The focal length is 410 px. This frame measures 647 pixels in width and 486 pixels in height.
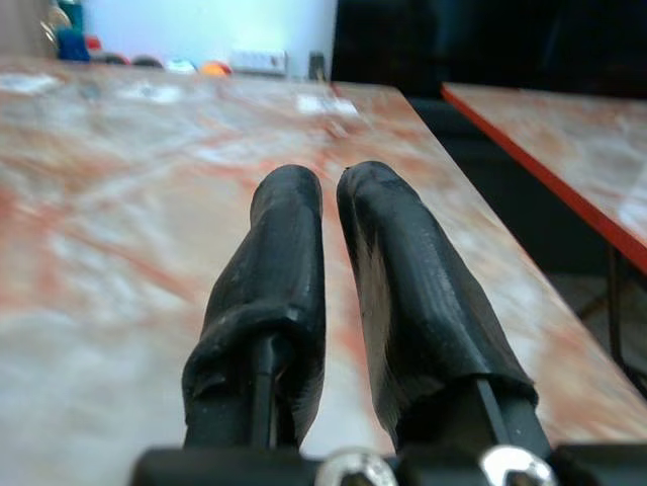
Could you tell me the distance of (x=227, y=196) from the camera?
0.34 meters

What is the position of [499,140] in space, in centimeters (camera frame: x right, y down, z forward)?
(31.0, -16.5, 69.0)

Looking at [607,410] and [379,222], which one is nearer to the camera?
[379,222]

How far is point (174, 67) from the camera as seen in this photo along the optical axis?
49.55 inches

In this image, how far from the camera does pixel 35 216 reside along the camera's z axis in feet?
0.99

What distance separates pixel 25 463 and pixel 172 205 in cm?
20.7

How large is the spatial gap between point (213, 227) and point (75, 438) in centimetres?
16.7

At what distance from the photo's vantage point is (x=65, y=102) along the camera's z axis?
55.0cm

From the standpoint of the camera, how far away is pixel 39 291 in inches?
9.38

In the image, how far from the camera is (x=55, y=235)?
28.4 centimetres

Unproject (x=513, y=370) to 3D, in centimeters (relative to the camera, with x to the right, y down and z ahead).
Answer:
(3.2, 2.2, 6.7)

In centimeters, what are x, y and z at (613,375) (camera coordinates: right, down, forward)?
(16.4, 7.7, 22.2)

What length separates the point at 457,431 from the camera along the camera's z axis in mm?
67

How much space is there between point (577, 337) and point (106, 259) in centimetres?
30.2

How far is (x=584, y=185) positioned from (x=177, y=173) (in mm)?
465

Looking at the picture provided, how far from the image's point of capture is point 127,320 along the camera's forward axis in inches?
8.78

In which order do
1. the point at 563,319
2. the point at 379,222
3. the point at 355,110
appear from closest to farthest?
the point at 379,222 → the point at 563,319 → the point at 355,110

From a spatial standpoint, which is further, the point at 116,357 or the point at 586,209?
the point at 586,209

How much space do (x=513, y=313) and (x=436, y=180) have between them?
0.607ft

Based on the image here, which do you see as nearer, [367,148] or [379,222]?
[379,222]

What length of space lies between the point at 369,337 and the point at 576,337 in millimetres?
228

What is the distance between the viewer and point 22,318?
0.722ft

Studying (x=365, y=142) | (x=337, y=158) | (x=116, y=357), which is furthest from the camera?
(x=365, y=142)
